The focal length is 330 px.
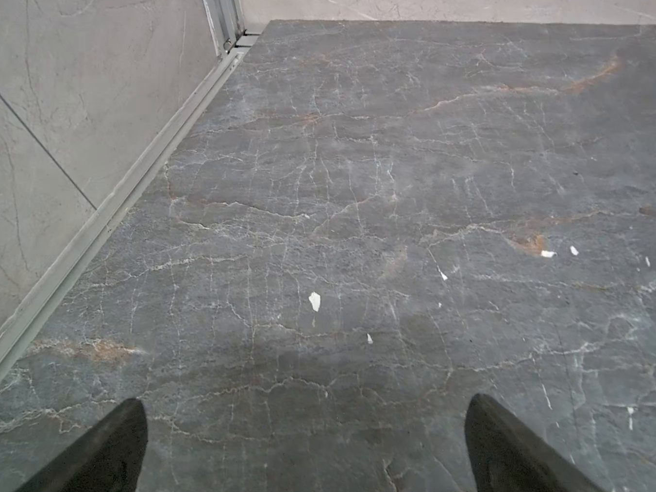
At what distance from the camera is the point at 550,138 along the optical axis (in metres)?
0.239

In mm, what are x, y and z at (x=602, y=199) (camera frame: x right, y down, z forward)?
(164, -26, 206)

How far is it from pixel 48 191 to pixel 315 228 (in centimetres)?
22.2

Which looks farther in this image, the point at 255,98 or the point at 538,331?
the point at 255,98

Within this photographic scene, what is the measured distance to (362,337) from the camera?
16.6cm

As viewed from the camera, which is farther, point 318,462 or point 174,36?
point 174,36

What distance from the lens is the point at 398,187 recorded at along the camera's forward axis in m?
0.221

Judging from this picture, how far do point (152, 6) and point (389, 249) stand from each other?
33.7 centimetres

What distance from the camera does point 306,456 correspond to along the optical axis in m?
0.138

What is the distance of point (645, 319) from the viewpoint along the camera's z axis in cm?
16.5

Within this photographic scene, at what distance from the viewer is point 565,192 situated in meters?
0.211

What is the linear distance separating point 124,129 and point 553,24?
1.423ft

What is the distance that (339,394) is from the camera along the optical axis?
152mm

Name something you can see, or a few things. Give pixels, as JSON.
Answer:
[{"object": "aluminium rail", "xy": [123, 195]}]

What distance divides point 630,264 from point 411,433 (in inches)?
5.66

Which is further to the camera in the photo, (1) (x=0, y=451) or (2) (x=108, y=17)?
(2) (x=108, y=17)

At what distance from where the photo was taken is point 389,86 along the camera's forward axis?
0.948 ft

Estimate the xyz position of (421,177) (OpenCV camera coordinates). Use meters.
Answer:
(0.062, -0.044, 0.225)
